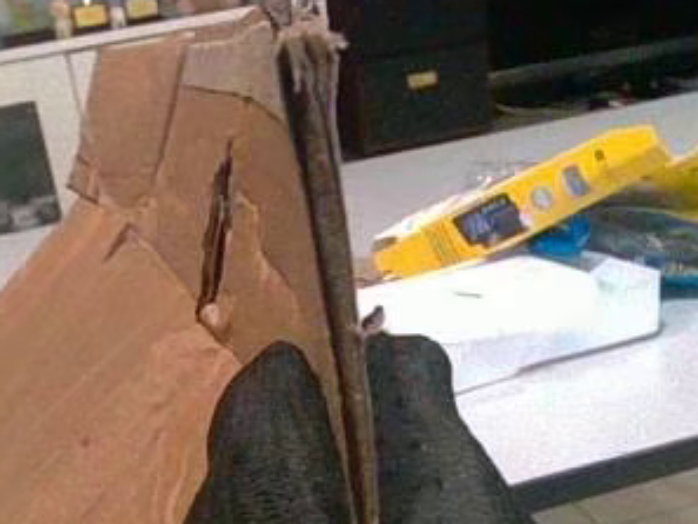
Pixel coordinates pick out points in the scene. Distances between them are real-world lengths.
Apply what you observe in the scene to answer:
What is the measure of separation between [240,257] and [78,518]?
4.5 centimetres

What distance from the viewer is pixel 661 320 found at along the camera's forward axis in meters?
0.516

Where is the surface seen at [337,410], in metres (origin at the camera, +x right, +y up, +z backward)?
(-0.001, -0.012, -0.074)

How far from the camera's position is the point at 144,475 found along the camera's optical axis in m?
0.133

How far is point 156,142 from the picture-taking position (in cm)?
17.8

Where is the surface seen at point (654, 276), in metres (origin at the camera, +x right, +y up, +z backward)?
(0.151, -0.008, -0.493)

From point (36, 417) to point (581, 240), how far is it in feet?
1.355

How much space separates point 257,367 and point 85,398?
0.090 meters

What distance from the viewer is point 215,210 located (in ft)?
0.483

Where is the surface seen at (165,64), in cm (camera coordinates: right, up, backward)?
(-3.4, 3.7, -17.9)

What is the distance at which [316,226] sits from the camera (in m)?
0.082

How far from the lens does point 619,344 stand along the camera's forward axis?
49.1 cm

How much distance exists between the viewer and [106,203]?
19.8cm

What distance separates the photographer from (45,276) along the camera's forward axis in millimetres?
209

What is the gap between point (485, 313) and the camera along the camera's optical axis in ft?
1.566
